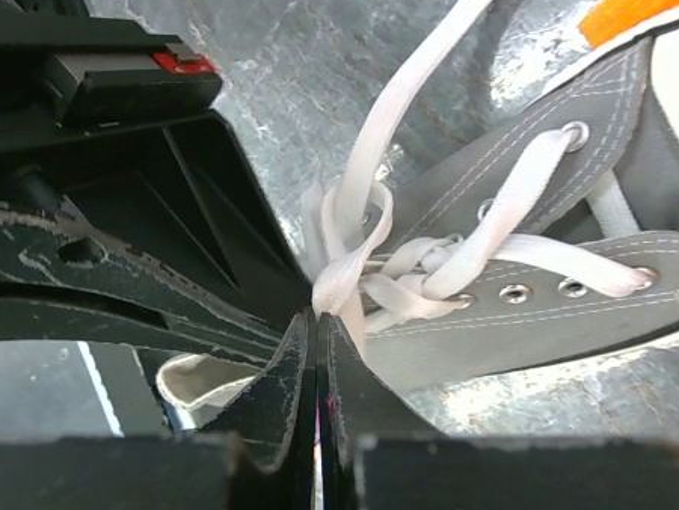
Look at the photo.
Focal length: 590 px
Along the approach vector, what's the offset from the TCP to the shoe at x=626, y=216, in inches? About 1.2 inches.
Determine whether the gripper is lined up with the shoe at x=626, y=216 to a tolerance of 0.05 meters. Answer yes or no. no
